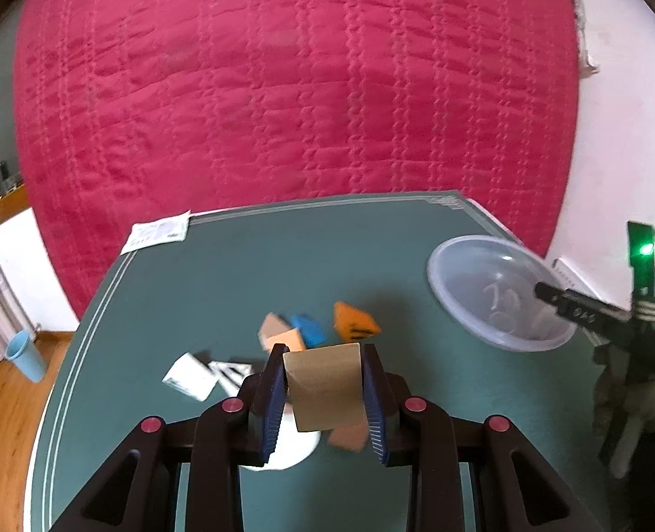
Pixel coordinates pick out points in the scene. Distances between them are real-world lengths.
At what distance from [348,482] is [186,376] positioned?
173 millimetres

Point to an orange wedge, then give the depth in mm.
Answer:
(354, 325), 272 mm

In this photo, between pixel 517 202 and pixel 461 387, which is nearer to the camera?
pixel 461 387

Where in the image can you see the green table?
(233, 286)

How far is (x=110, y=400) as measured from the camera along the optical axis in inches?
8.20

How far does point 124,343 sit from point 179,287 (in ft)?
0.384

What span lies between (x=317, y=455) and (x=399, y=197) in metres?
0.531

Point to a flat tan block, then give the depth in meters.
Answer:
(327,384), 0.103 meters

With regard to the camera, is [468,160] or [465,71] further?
[468,160]

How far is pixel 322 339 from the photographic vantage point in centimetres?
28.9

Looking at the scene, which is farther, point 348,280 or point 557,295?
point 348,280

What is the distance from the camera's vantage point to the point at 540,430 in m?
0.177

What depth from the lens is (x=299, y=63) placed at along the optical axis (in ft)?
1.459

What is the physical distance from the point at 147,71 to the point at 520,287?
78.9cm

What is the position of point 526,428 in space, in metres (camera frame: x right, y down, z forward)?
(0.192, 0.153, 0.183)

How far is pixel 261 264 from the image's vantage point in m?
0.404

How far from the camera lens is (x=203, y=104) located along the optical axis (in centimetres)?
45.8

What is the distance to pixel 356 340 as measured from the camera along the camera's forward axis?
289 mm

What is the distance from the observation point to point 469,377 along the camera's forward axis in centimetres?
24.2

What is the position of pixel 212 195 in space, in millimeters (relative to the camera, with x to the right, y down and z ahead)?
(-250, -154, 561)
